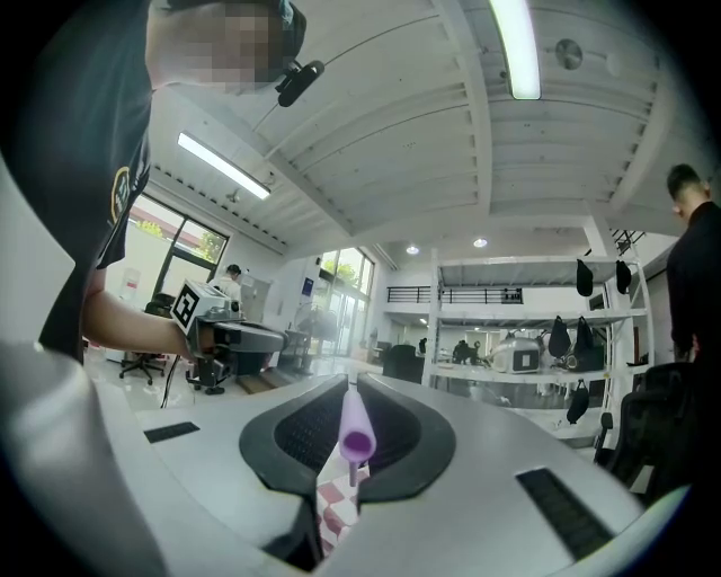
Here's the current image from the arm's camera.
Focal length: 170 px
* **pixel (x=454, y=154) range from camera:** 1.28 m.
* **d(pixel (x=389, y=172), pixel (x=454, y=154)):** 0.71 m.
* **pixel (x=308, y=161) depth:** 1.60 m.
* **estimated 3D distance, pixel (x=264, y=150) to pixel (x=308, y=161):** 0.49 m.
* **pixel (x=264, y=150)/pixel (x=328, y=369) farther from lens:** Pixel (x=328, y=369).
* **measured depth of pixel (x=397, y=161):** 1.51 m.
